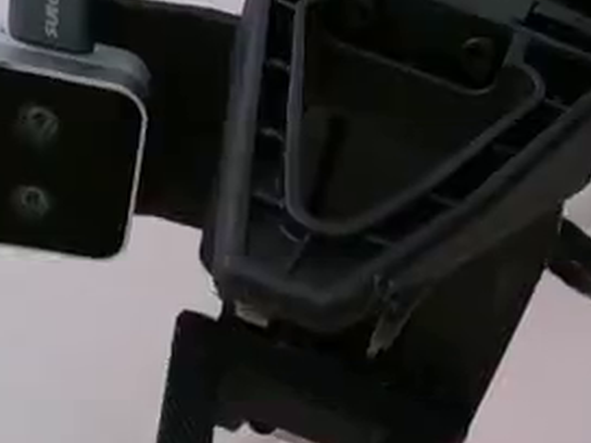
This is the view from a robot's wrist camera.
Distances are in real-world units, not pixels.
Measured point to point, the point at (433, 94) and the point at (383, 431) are sixty-seven millimetres apart.
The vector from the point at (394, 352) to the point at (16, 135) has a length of eighty-eight millimetres.
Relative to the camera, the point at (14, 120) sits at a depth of one hundred seventy-nine millimetres.
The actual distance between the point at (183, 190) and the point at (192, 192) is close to two millimetres.
